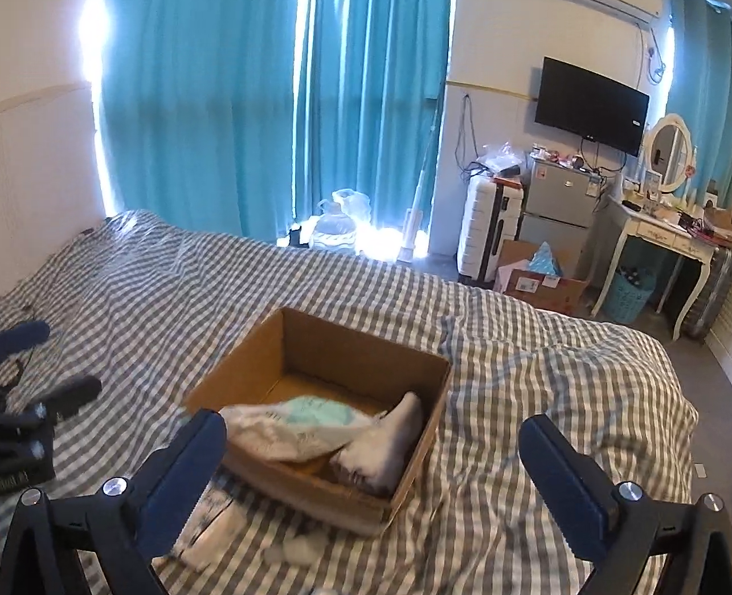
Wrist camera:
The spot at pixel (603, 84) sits 1.36 metres from the camera.
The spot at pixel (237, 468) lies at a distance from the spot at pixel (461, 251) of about 1.85 metres.
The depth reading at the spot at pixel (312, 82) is 1.93 metres.
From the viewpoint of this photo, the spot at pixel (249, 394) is 0.38 metres away.
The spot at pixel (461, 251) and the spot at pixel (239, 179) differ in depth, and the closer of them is the spot at pixel (239, 179).
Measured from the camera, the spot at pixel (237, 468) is 0.29 metres away.
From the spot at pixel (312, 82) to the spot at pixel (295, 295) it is 1.94 metres.
